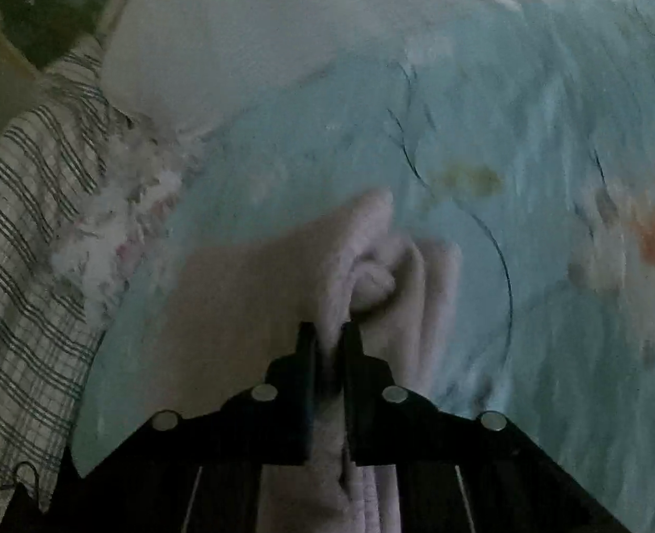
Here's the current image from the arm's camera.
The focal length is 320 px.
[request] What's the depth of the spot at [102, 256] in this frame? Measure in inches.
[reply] 20.3 inches.
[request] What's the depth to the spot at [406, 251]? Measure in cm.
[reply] 17.5 centimeters.
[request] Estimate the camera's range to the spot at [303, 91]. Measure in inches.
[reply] 15.8 inches.
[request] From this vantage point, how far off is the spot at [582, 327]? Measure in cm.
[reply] 12.1 centimeters.
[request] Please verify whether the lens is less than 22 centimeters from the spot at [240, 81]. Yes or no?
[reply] No.
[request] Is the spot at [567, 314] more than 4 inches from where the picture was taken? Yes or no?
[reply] Yes.
